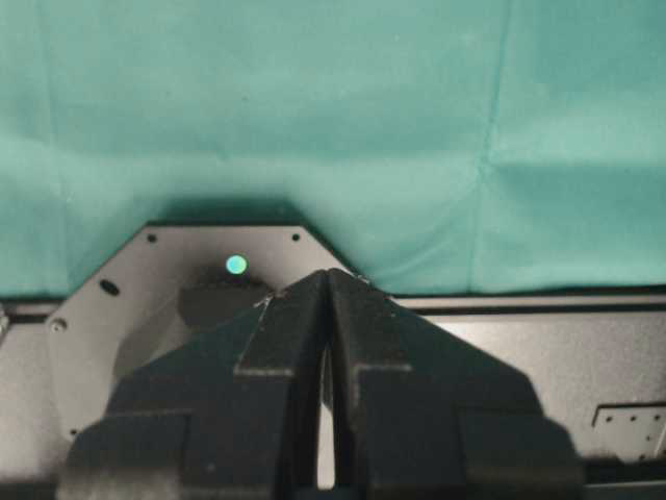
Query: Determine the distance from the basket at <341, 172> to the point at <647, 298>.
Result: Not in the image.
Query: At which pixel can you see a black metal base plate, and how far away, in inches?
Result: <167, 270>, 11.9 inches
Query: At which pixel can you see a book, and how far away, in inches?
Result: No book in this image.
